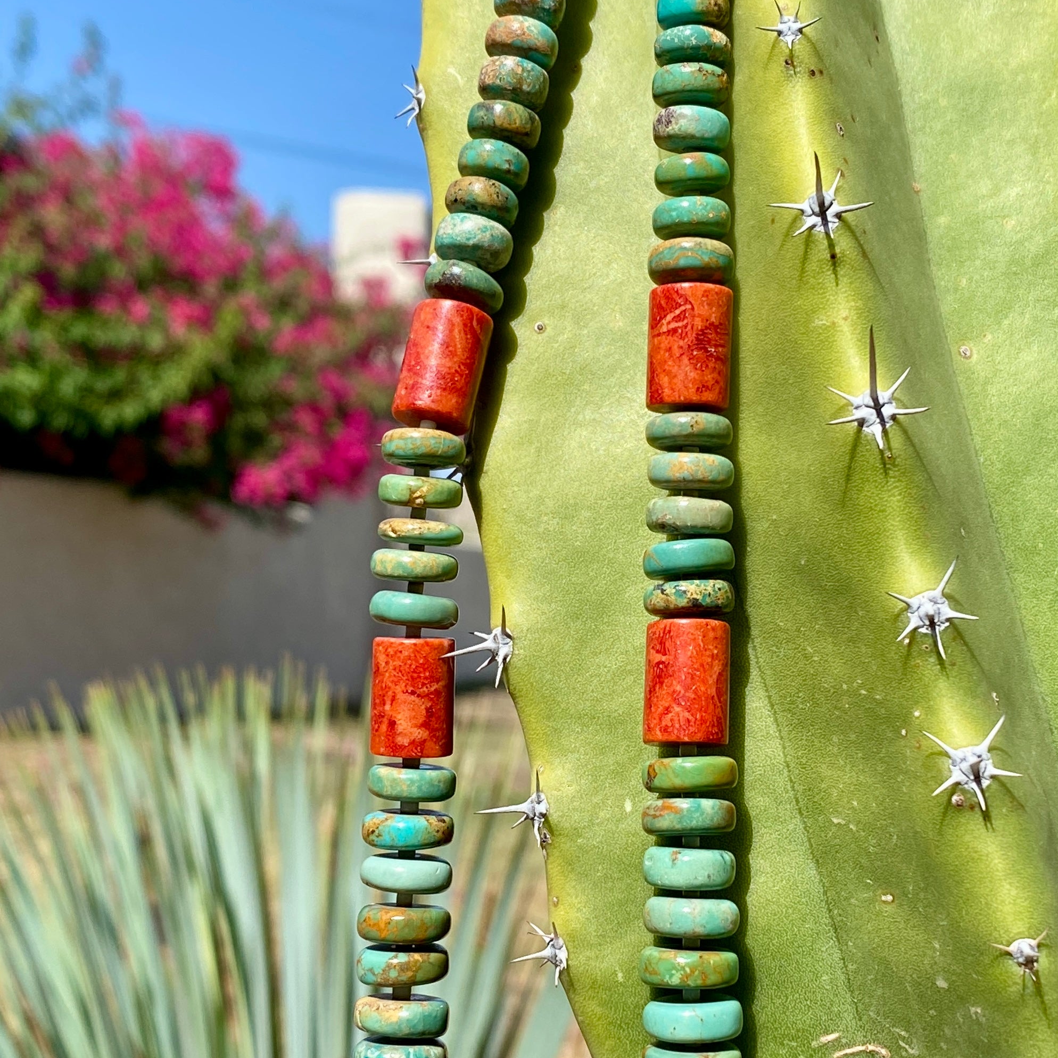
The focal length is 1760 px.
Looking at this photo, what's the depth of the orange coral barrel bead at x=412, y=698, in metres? 0.216 m from the camera.
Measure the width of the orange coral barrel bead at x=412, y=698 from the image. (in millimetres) About 10 mm.
